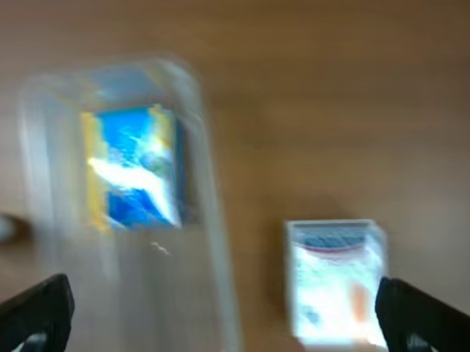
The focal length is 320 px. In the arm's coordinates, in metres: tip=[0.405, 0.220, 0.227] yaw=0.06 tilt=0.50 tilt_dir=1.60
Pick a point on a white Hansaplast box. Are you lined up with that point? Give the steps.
White Hansaplast box: pixel (336, 248)
Spot straight below the gripper: (229, 224)
Offset right in the image ~ 0.098 m
Offset up in the image ~ -0.019 m
Image right, in the arm's axes = (cos(yaw), sin(yaw)) = (cos(0.06), sin(0.06)) = (0.998, 0.060)
Image up, in the arm's axes = (-sin(yaw), cos(yaw)) = (-0.060, 0.998)
Move = offset right * image right + offset up * image up = 0.098 * (0.998, 0.060) + (-0.019) * (-0.060, 0.998) = (0.099, -0.013) m
Target = tip + move = (0.405, 0.220) + (0.099, -0.013) = (0.504, 0.207) m
Length of the move = sqrt(0.099**2 + (-0.013)**2) = 0.100 m
Lined up (within 0.02 m)? 0.100 >= 0.02, so no
